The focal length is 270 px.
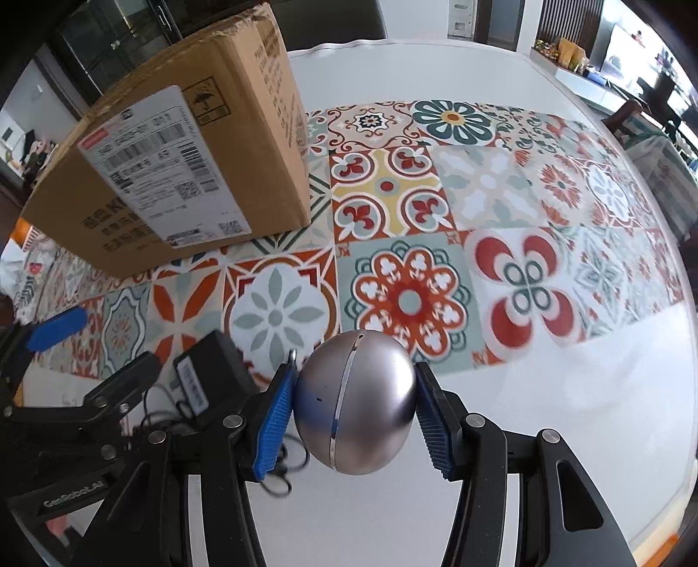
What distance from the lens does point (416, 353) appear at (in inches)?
6.46

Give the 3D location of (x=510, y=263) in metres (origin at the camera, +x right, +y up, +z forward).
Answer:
(0.117, 0.027, 0.174)

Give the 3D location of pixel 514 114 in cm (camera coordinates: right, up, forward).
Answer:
(20.3, 23.5, 23.1)

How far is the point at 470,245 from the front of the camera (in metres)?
0.182

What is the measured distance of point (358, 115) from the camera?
0.800ft

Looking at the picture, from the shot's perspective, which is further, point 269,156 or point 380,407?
point 269,156

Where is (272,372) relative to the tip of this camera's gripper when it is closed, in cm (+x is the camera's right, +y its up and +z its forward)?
(-5.5, -1.2, 4.1)

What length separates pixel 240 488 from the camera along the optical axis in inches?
2.03

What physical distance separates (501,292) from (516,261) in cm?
3.0

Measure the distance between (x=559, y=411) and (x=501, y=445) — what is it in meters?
0.134

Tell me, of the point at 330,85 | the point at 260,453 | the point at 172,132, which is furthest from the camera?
the point at 330,85

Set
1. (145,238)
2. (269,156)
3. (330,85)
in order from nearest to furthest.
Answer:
(269,156)
(145,238)
(330,85)

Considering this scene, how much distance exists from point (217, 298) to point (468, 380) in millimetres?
190

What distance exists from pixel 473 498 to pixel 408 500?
121mm

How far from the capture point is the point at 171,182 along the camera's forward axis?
0.395 feet

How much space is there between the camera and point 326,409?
0.096 metres

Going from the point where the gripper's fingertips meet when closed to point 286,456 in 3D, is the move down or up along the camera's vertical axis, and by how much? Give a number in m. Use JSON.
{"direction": "down", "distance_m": 0.065}

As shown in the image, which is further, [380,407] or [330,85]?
[330,85]

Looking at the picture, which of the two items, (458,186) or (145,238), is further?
(458,186)

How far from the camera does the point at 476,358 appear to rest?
158 mm

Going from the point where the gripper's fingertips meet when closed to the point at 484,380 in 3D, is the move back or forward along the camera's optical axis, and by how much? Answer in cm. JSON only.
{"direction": "forward", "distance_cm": 2.3}

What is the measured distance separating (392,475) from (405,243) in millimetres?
158

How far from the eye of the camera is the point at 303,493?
0.142m

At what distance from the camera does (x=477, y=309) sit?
167 mm

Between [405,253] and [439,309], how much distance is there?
0.154 ft

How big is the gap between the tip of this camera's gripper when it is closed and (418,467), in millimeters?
79

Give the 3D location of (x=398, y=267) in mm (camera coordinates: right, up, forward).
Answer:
(32, 23, 183)
